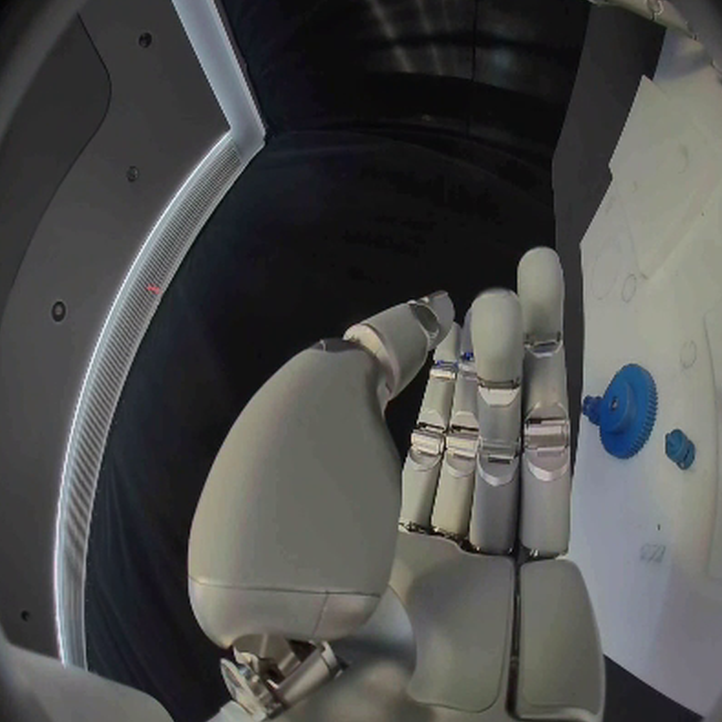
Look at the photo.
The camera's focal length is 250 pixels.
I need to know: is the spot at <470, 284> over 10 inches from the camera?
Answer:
yep
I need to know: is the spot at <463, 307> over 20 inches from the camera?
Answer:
yep
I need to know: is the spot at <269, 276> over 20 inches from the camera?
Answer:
yep
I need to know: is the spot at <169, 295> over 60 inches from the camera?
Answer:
nope
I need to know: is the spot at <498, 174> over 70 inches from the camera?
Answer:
nope
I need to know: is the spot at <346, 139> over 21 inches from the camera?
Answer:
yep
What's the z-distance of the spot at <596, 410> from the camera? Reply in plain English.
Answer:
The camera sees the spot at <596, 410> at a depth of 6.3 inches.
